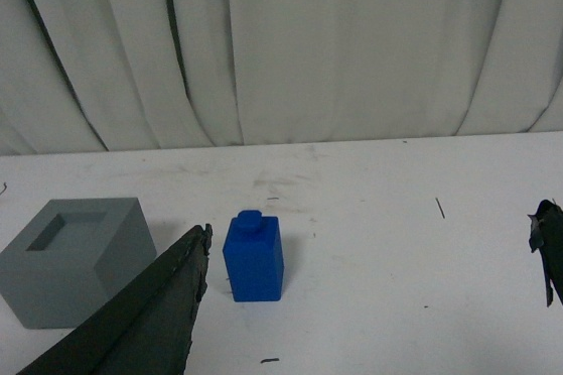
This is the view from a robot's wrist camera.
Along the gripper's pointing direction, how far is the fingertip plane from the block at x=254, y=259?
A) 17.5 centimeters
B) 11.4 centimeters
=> A
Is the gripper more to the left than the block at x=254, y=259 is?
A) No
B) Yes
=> A
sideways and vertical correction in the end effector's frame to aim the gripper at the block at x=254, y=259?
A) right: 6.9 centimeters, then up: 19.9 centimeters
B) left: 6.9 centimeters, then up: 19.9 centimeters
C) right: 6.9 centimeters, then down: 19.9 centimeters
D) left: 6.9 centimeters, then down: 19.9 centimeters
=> D
